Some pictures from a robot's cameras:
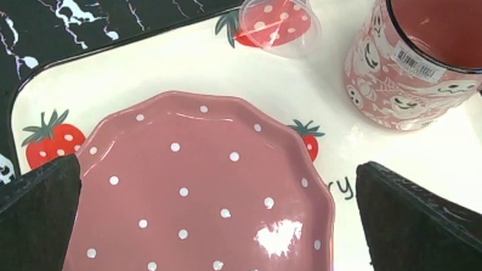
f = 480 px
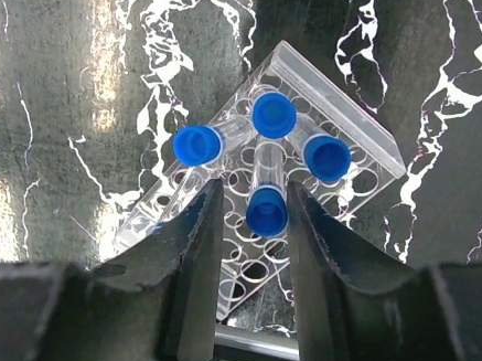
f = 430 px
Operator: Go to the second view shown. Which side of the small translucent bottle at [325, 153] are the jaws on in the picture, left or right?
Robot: Left.
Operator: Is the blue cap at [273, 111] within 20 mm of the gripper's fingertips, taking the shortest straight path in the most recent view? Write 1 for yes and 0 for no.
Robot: 0
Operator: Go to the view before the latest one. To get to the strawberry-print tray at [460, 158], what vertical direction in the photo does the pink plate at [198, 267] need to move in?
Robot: Up.
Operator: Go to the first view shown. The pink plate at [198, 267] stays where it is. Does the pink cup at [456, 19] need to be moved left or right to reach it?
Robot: Left.
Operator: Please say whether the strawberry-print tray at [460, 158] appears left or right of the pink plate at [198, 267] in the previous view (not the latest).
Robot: Right.
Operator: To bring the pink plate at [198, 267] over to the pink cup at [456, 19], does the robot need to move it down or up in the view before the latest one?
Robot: Up.
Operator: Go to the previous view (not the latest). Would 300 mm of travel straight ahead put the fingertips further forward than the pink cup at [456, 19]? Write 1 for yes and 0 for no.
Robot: 1
